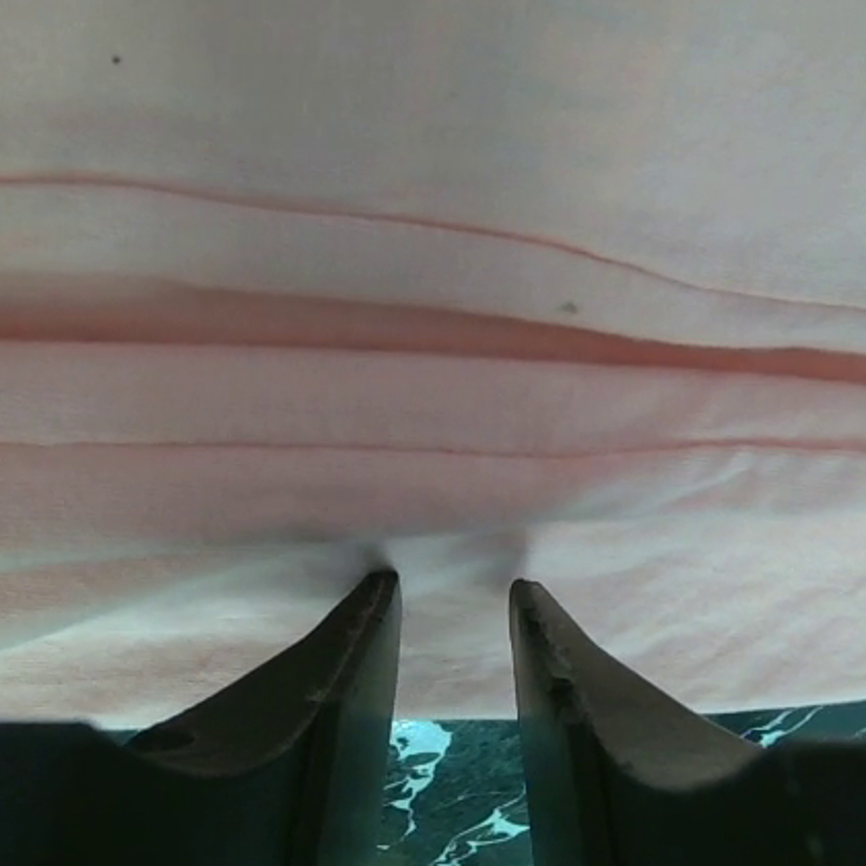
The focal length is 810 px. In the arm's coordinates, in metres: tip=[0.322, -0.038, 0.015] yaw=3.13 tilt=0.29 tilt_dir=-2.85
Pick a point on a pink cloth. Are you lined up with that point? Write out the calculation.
Pink cloth: at (687, 308)
Going straight down, the gripper lands at: (450, 588)
Error right in the image ~ 0.034 m
Error up in the image ~ 0.056 m
Image right, in the arm's axes = (cos(yaw), sin(yaw)) = (cos(3.13), sin(3.13)) = (-1.000, 0.012)
Image up, in the arm's axes = (-sin(yaw), cos(yaw)) = (-0.012, -1.000)
Move = error right * image right + error up * image up = 0.034 * (-1.000, 0.012) + 0.056 * (-0.012, -1.000) = (-0.035, -0.056) m
New position = tip + move = (0.322, -0.038) + (-0.035, -0.056) = (0.287, -0.094) m
Distance to move = sqrt((-0.035)**2 + (-0.056)**2) = 0.066 m
Lined up (within 0.02 m)? 0.066 >= 0.02, so no
